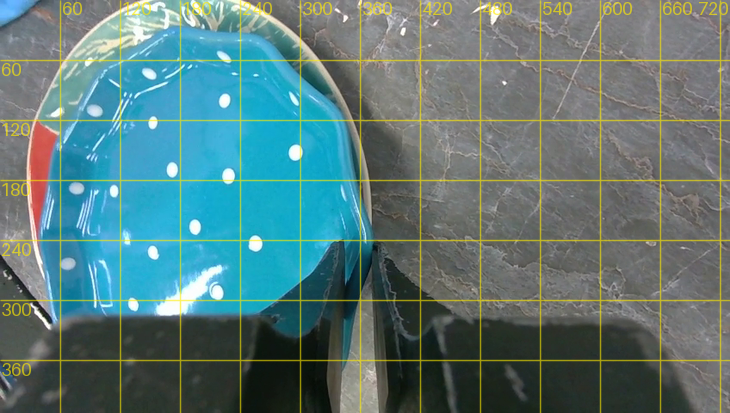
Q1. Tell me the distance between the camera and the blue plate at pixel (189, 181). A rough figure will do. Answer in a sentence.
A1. In camera coordinates, the blue plate at pixel (189, 181) has a depth of 186 mm.

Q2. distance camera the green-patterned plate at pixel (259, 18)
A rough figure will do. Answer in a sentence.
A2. In this image, the depth of the green-patterned plate at pixel (259, 18) is roughly 172 mm.

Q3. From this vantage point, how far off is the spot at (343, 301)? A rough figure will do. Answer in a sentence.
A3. The photo places the spot at (343, 301) at a depth of 123 mm.

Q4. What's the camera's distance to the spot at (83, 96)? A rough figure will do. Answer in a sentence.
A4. From the viewpoint of this photo, the spot at (83, 96) is 193 mm away.

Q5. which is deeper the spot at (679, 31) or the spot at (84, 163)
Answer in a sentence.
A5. Ranking the spot at (679, 31) and the spot at (84, 163) by depth, the farther comes out as the spot at (84, 163).

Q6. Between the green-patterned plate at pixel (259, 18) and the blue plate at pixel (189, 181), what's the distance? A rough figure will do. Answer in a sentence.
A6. In the real scene, the green-patterned plate at pixel (259, 18) and the blue plate at pixel (189, 181) are separated by 85 mm, point to point.

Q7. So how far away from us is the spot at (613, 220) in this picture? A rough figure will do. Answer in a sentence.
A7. The distance between the lens and the spot at (613, 220) is 162 mm.

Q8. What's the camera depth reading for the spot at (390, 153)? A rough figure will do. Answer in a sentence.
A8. Measured from the camera, the spot at (390, 153) is 187 mm away.

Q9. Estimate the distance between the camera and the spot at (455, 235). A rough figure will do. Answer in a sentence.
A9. From the look of it, the spot at (455, 235) is 181 mm from the camera.

